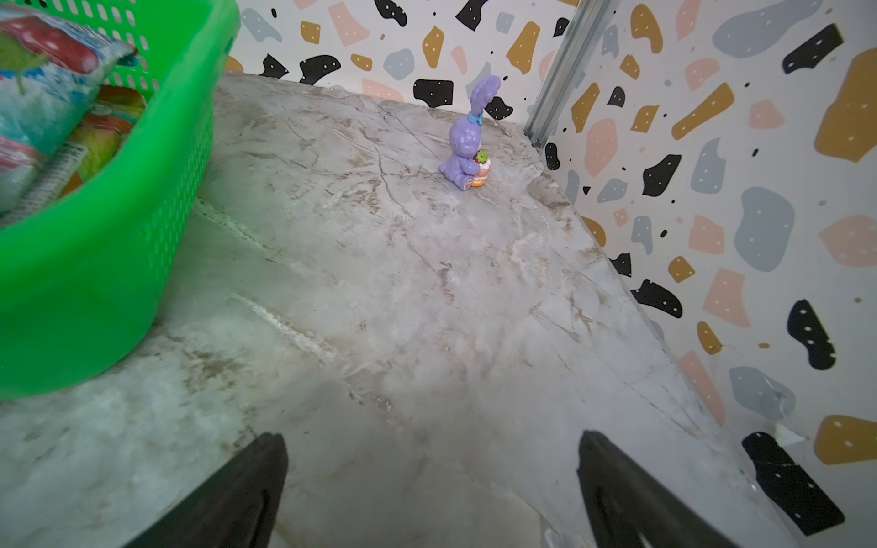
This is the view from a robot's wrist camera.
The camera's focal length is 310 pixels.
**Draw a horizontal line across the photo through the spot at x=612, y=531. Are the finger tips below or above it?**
above

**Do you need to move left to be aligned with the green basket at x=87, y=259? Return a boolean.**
true

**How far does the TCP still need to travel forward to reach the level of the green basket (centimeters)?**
0.7 cm

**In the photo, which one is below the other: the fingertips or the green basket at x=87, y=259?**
the fingertips

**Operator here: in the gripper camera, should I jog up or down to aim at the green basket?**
up

